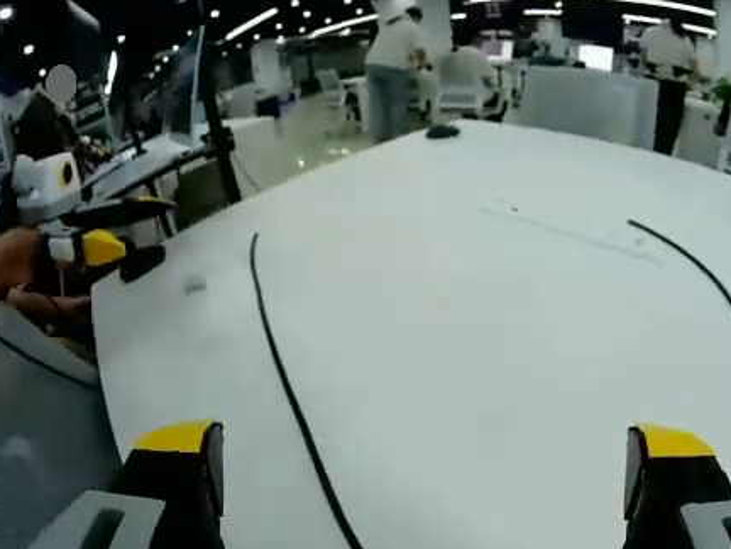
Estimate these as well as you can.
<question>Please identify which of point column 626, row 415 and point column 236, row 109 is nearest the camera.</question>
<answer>Of the two, point column 626, row 415 and point column 236, row 109, the one nearest the camera is point column 626, row 415.</answer>
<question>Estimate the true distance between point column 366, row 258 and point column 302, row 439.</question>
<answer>A straight line from point column 366, row 258 to point column 302, row 439 would be 0.266 metres long.</answer>
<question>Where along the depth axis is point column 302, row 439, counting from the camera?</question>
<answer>In this image, the depth of point column 302, row 439 is roughly 0.259 metres.</answer>
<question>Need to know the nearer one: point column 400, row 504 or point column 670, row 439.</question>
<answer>Comparing how far point column 400, row 504 and point column 670, row 439 are from the camera, the nearer is point column 670, row 439.</answer>
